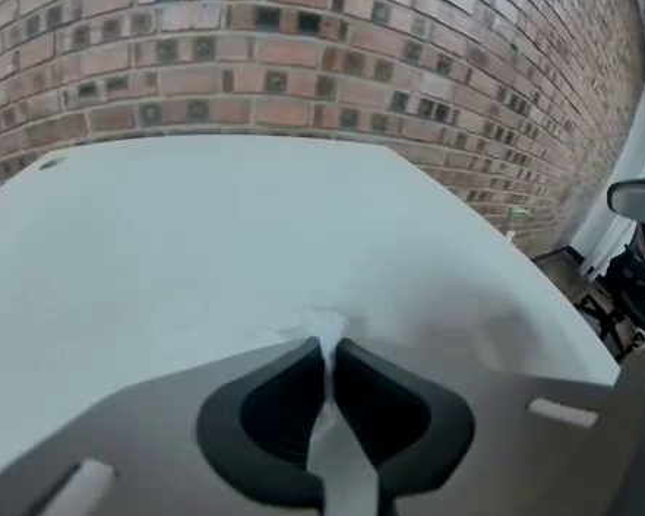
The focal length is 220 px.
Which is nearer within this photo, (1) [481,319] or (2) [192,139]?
(1) [481,319]

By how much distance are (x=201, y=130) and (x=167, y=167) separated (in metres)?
0.180

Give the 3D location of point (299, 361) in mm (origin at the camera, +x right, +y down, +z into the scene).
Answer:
(-10, 43, 89)

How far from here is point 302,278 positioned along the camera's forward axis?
155mm

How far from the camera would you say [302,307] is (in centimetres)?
13.9

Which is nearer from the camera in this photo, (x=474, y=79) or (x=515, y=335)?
(x=515, y=335)

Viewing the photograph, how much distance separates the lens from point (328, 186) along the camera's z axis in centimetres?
26.7

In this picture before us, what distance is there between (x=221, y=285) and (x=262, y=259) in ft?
0.119

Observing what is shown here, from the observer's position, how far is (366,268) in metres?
0.172

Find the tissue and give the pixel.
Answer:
(323,329)

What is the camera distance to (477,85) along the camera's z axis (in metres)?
0.416

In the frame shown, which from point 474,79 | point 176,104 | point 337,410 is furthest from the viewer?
point 474,79

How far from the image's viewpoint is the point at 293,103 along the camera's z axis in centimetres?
38.1

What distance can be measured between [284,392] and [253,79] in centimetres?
47.8

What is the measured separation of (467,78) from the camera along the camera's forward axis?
1.309 ft

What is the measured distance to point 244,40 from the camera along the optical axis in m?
0.274

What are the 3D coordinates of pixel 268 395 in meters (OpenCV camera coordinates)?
(-0.019, 0.048, 0.070)

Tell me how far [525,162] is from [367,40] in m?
0.843
